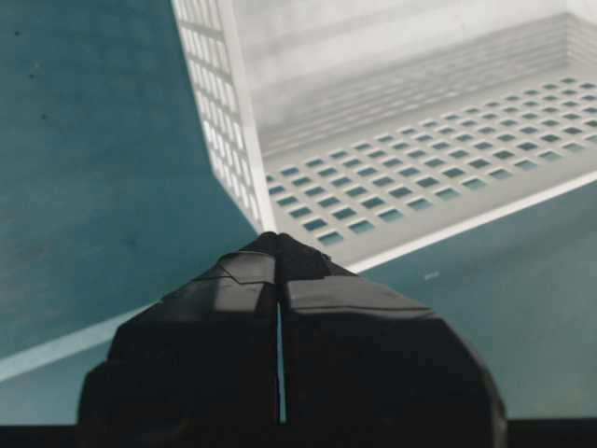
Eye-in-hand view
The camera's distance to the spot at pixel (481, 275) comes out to 18 inches.
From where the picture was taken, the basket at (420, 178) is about 12 inches away.
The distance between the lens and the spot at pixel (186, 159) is 13 inches.
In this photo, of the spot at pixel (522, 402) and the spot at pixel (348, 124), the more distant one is the spot at pixel (522, 402).
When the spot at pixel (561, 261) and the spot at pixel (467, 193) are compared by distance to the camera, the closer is the spot at pixel (467, 193).
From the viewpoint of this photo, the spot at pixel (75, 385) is 14 inches away.
